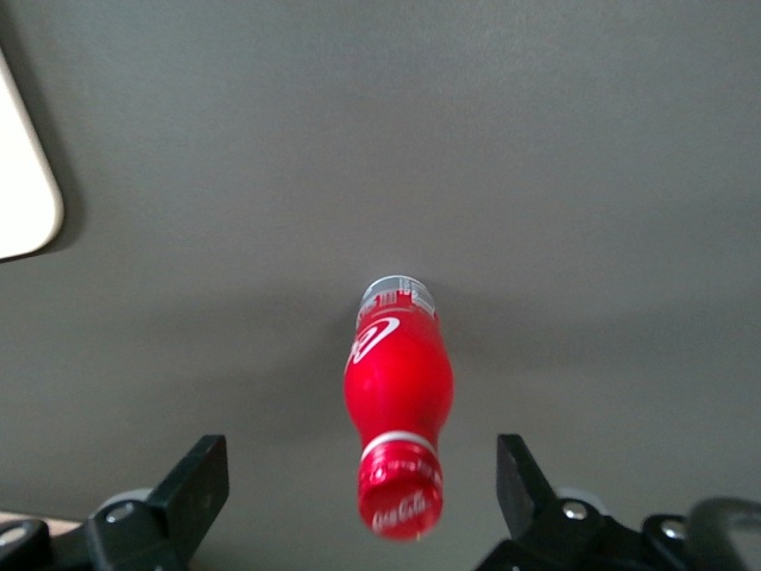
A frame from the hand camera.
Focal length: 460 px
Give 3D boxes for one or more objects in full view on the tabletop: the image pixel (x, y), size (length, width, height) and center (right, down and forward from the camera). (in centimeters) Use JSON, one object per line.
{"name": "red Coca-Cola bottle", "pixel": [398, 376], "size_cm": [4.1, 4.1, 17.0], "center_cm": [0.9, 3.2, 21.6]}

